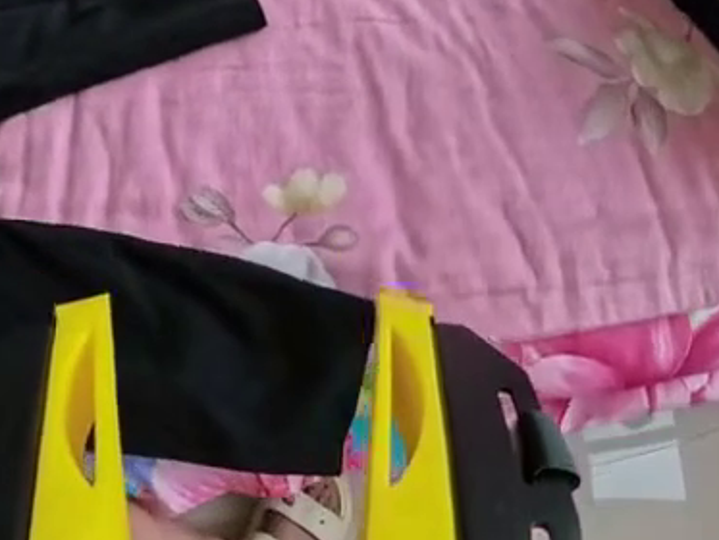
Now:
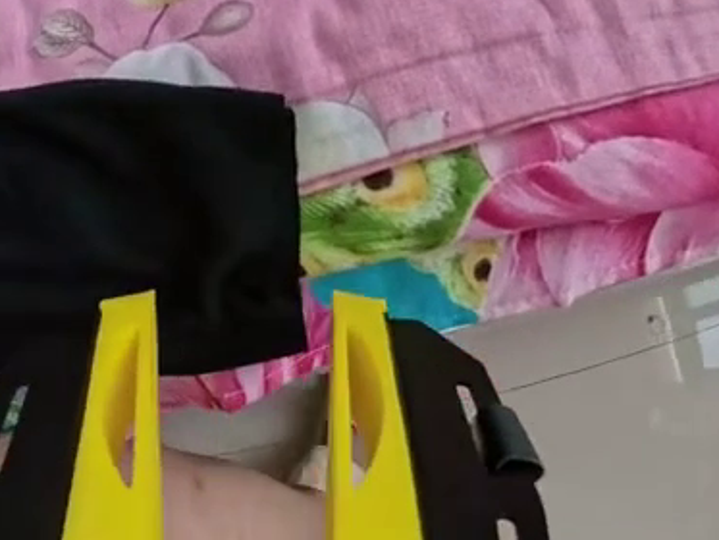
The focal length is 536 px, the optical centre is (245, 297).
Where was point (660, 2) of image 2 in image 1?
[602, 275]
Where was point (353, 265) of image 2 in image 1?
hidden
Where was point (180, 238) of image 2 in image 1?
[284, 382]
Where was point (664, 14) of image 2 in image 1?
[603, 282]
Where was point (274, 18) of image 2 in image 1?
[370, 248]
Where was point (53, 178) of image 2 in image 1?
[196, 321]
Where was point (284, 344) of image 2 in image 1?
[332, 459]
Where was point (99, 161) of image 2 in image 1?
[236, 318]
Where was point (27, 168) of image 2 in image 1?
[176, 309]
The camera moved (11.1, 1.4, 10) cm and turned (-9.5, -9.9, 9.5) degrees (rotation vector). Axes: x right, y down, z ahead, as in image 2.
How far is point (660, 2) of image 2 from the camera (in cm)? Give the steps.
Same point in image 1: (602, 275)
Lens distortion: too large to triangulate
Depth ≈ 16.2 cm
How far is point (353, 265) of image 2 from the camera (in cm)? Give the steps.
Same point in image 1: hidden, so can't triangulate
Depth ≈ 22.9 cm
